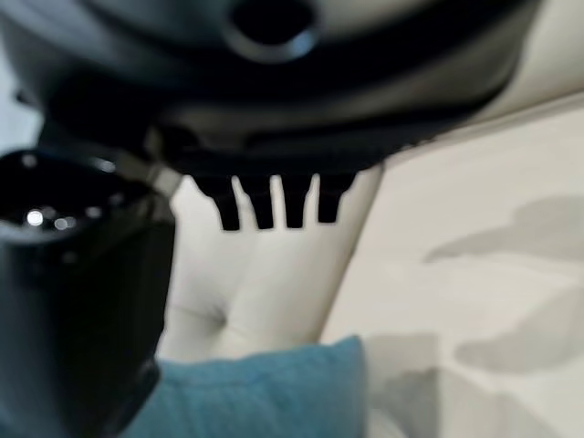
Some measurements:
- Camera-wise, the point at column 285, row 264 or the point at column 146, row 225, which is closer? Return JSON.
- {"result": "point at column 146, row 225"}
- Please report the distance between the lens and the point at column 163, row 384. Measure in inches. Return JSON.
- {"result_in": 4.4}
- what depth is the point at column 326, row 317 at
Measure in inches. Return JSON.
- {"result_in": 17.8}
- How far would I have to move to get from the point at column 222, row 290 to the point at column 146, row 225 in a straight line? Measure in inches. Return JSON.
- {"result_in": 17.0}
- i need the depth for the point at column 391, row 283
Measure in inches. Return JSON.
- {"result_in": 15.4}
- Check if the point at column 477, row 425 is closer to camera than the point at column 222, row 290. Return JSON.
- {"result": true}
- how far away is the point at column 163, row 384 from the point at column 391, row 283
Measure in inches. Return JSON.
- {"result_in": 13.5}
